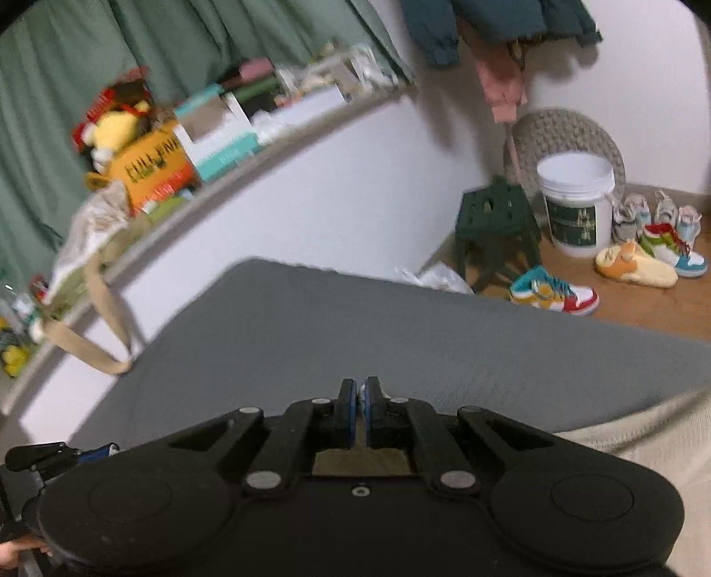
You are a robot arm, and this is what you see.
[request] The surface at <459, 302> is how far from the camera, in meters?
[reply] 0.256
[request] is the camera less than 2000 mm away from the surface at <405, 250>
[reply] Yes
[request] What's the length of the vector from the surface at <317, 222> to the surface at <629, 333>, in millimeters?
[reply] 724
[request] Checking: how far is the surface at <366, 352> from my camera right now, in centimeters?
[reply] 26.3
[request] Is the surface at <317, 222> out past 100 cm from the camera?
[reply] No
